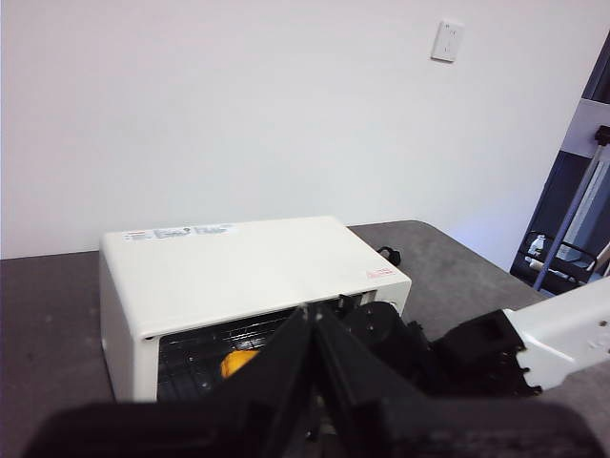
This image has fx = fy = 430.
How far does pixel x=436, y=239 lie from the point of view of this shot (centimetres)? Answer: ~121.3 cm
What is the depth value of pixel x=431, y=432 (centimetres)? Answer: ~5.2 cm
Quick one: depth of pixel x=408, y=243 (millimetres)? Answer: ~1150 mm
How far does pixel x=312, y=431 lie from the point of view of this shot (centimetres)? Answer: ~21.0 cm
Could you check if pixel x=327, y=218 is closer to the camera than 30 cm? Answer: no
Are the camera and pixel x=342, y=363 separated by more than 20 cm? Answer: no
